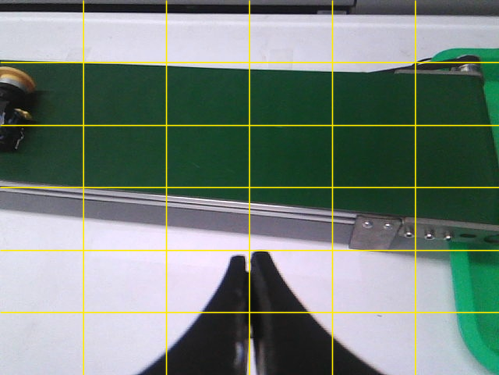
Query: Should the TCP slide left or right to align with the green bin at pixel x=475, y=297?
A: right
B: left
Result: A
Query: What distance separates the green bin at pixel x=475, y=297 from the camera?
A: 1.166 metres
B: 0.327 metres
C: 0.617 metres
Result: B
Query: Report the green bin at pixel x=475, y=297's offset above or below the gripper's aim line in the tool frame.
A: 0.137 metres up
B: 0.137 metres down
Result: B
